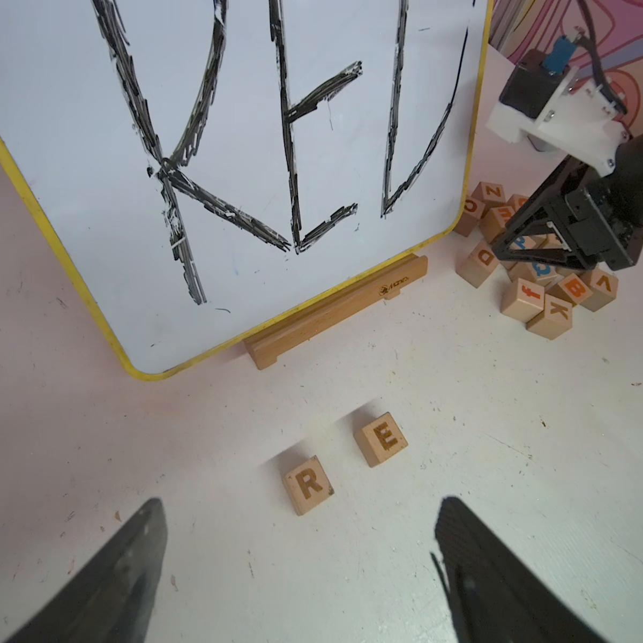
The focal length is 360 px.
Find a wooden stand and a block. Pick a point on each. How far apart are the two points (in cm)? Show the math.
Wooden stand: pixel (284, 336), depth ≈ 30.3 cm
Block: pixel (308, 487), depth ≈ 27.9 cm
Offset in the image plane ≈ 11.1 cm
Depth offset = 30.3 - 27.9 = 2.4 cm
Straight-line distance = √(offset in the image plane² + depth offset²) = √(11.1² + 2.4²) = 11.4 cm
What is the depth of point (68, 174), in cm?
19.0
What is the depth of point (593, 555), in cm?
30.5
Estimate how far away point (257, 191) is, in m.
0.25
